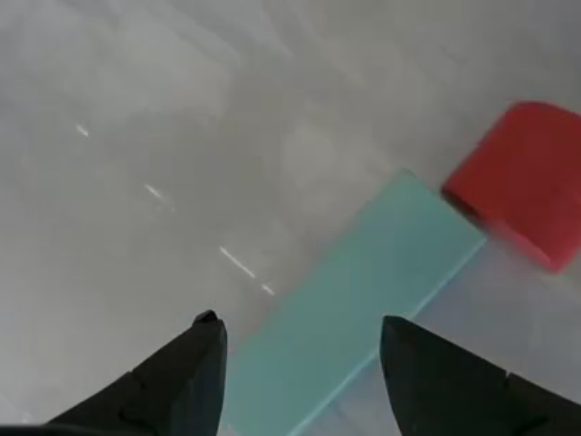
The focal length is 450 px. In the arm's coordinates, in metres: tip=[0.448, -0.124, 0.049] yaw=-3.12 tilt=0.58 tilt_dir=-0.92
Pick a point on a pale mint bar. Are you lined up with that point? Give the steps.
Pale mint bar: pixel (372, 294)
Where the gripper would land: (325, 329)
Error right in the picture ≈ 0.013 m
Error up in the picture ≈ 0.010 m
Picture right, in the arm's axes = (cos(yaw), sin(yaw)) = (cos(-3.12), sin(-3.12)) = (-1.000, -0.022)
Picture up, in the arm's axes = (-sin(yaw), cos(yaw)) = (0.022, -1.000)
Move = error right × picture right + error up × picture up = 0.013 × (-1.000, -0.022) + 0.010 × (0.022, -1.000) = (-0.013, -0.010) m
Target = tip + move = (0.448, -0.124) + (-0.013, -0.010) = (0.435, -0.134) m
Length of the move = √((-0.013)² + (-0.010)²) = 0.016 m
Lined up (within 0.02 m)? 0.016 < 0.02, so yes
